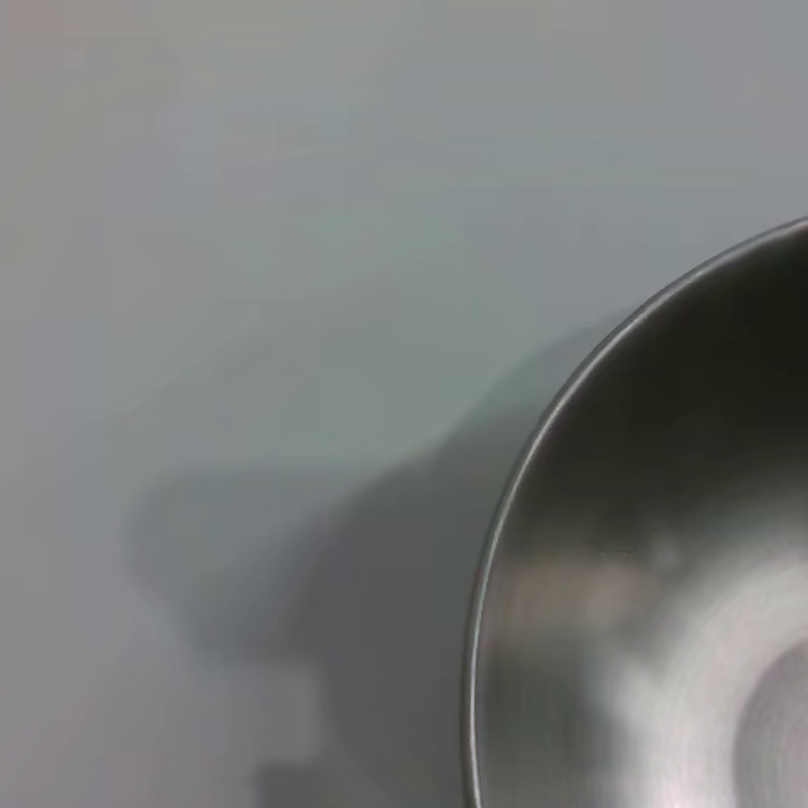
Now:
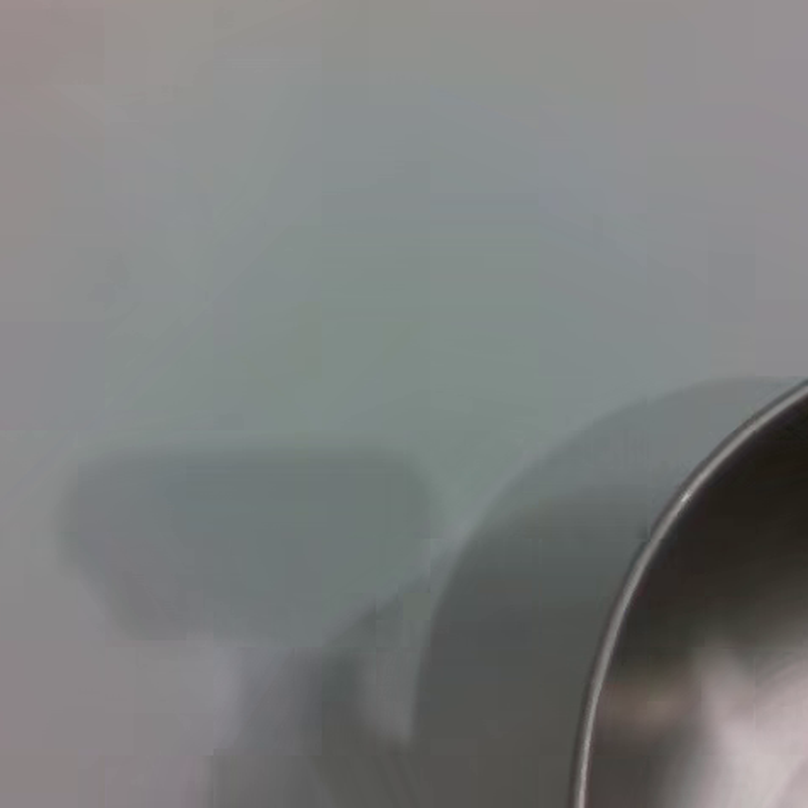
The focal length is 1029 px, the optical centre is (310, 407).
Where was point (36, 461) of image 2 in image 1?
[106, 412]
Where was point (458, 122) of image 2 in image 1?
[535, 82]
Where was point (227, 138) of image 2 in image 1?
[301, 99]
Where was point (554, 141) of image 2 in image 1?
[634, 100]
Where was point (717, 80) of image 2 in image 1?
[804, 39]
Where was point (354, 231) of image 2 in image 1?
[427, 189]
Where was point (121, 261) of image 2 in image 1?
[193, 219]
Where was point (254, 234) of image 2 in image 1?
[326, 193]
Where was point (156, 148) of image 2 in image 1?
[230, 109]
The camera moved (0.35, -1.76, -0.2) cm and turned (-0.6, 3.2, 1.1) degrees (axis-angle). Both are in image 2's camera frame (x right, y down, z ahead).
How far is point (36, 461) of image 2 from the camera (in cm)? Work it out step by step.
Match in image 1: (106, 412)
Lens distortion: small
Without the rotation = (106, 412) rotated by (0.6, -3.2, -1.1) degrees = (46, 406)
Shift in y = 406 - 461 = -55 px
Pixels from centre = 406 - 407 = -1 px
Depth = (focal length * move down - pixels from centre * move ahead) / shift = (1029 * (-1.76) - (-1) * (-0.2)) / (-55) = (-1811.04 - 0.2) / (-55) = -1811.24 / (-55) = 32.9 cm
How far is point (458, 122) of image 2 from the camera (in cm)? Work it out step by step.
Match in image 1: (535, 82)
Lens distortion: small
Without the rotation = (535, 82) rotated by (0.6, -3.2, -1.1) degrees = (470, 70)
Shift in y = 70 - 122 = -52 px
Pixels from centre = 70 - 407 = -337 px
Depth = (focal length * move down - pixels from centre * move ahead) / shift = (1029 * (-1.76) - (-337) * (-0.2)) / (-52) = (-1811.04 - 67.4) / (-52) = -1878.44 / (-52) = 36.1 cm
